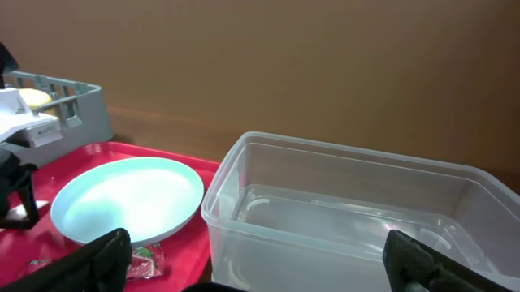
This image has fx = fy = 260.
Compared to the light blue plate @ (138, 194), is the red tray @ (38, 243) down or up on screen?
Down
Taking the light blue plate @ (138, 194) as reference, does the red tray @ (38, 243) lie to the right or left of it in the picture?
Left
